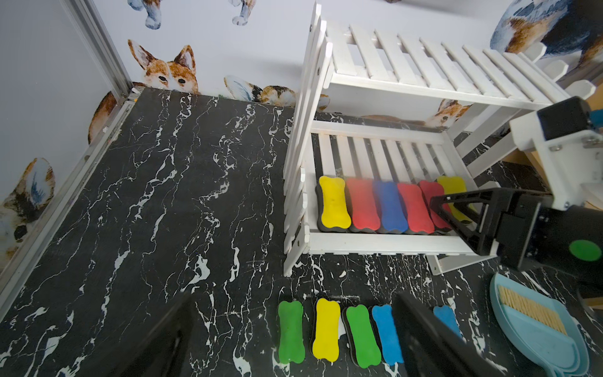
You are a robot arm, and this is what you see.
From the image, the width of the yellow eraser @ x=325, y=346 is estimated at 3.4 cm.
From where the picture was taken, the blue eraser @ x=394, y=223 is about 26.7 cm away.
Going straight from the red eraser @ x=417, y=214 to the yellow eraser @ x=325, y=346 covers 21.6 cm.
